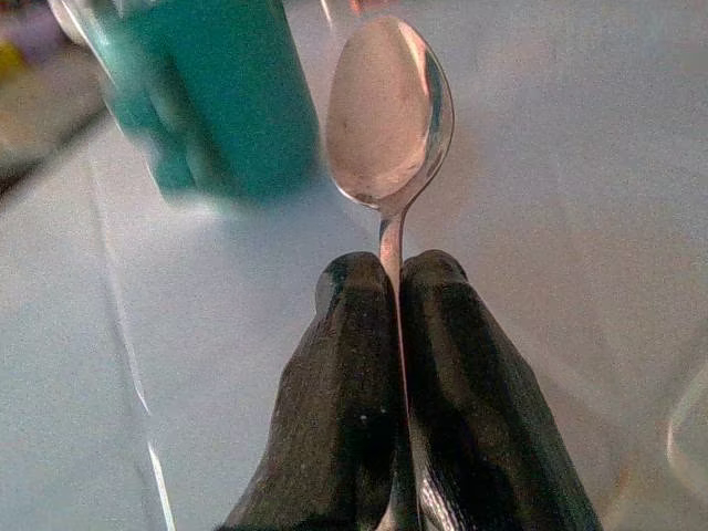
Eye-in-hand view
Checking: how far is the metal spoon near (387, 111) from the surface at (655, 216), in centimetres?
9.9
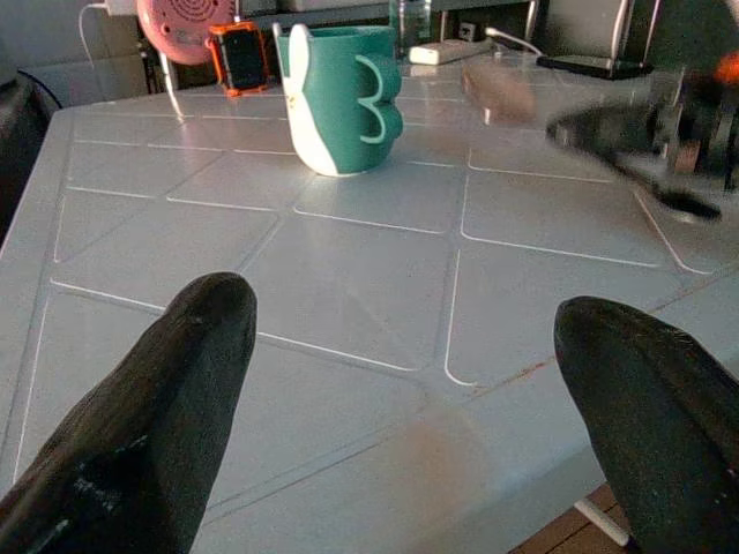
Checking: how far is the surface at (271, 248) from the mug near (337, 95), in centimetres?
11.4
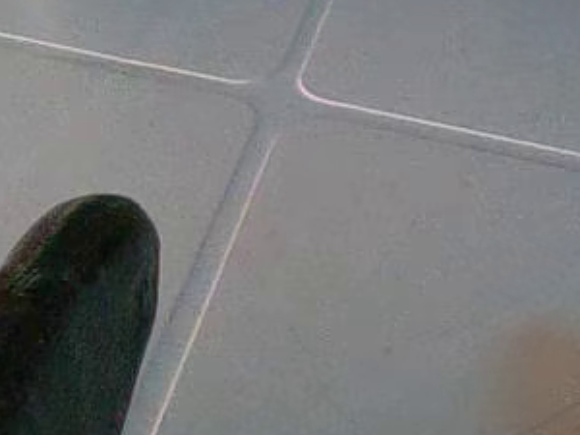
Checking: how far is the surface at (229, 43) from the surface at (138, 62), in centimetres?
2.2
